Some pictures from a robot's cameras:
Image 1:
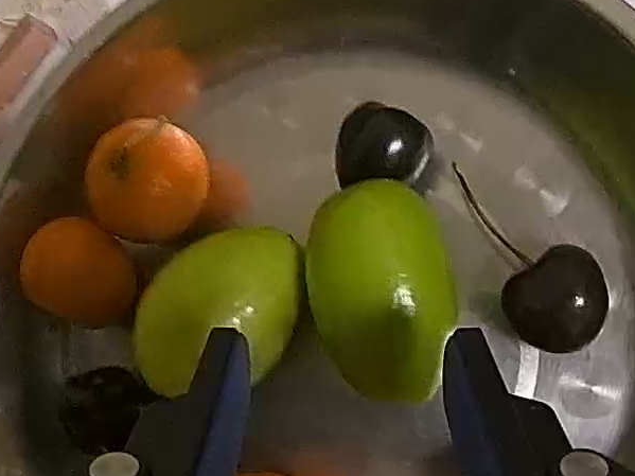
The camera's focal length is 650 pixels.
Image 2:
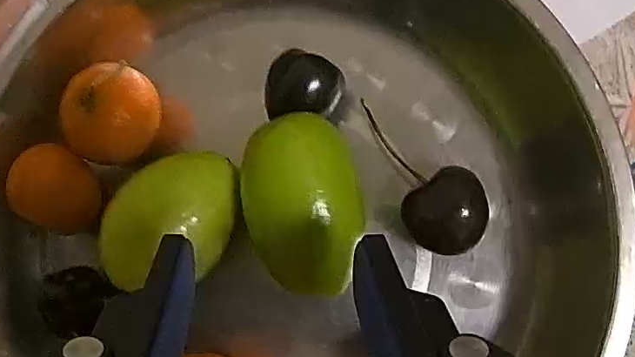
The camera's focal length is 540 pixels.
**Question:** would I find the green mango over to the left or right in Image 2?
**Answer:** Left.

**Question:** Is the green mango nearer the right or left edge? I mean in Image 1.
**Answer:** Left.

